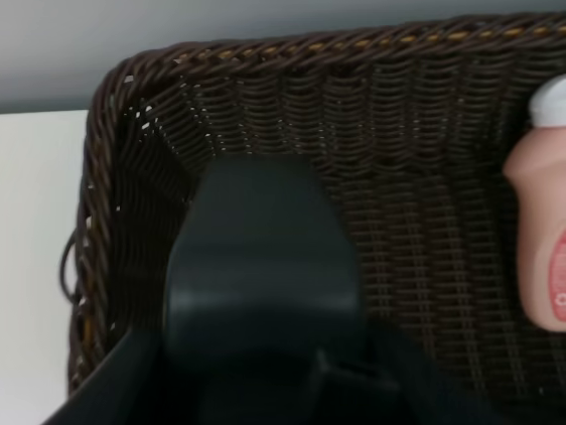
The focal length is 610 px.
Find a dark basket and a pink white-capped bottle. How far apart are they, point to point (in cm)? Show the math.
Dark basket: pixel (406, 115), depth ≈ 30.3 cm
Pink white-capped bottle: pixel (536, 165), depth ≈ 26.0 cm
Offset in the image plane ≈ 5.1 cm
Depth offset = 30.3 − 26.0 = 4.3 cm
Distance = √(offset in the image plane² + depth offset²) = √(5.1² + 4.3²) = 6.7 cm
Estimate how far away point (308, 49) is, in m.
0.265
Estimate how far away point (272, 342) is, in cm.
10.0
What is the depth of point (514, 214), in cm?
31.5
